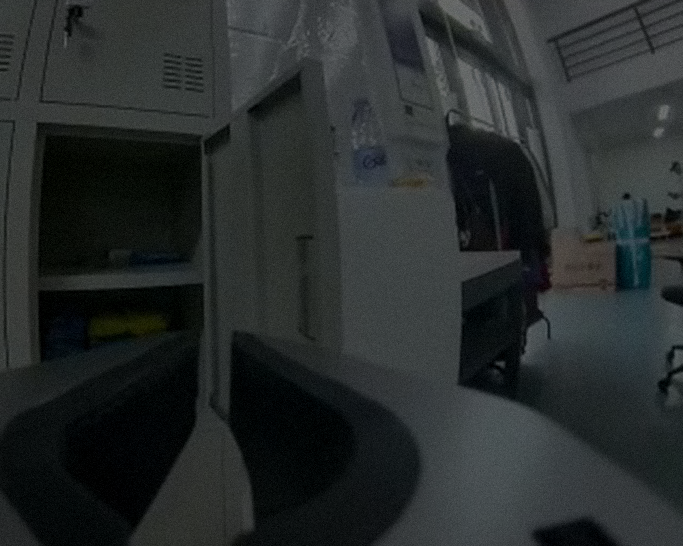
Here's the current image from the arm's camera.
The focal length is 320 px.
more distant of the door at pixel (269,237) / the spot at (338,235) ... The door at pixel (269,237)
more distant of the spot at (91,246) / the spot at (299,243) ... The spot at (91,246)
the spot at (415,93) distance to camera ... 1.560m
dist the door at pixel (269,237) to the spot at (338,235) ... 0.095m
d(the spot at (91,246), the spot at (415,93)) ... 1.614m
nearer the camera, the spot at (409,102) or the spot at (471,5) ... The spot at (409,102)
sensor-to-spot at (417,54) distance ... 1.609m
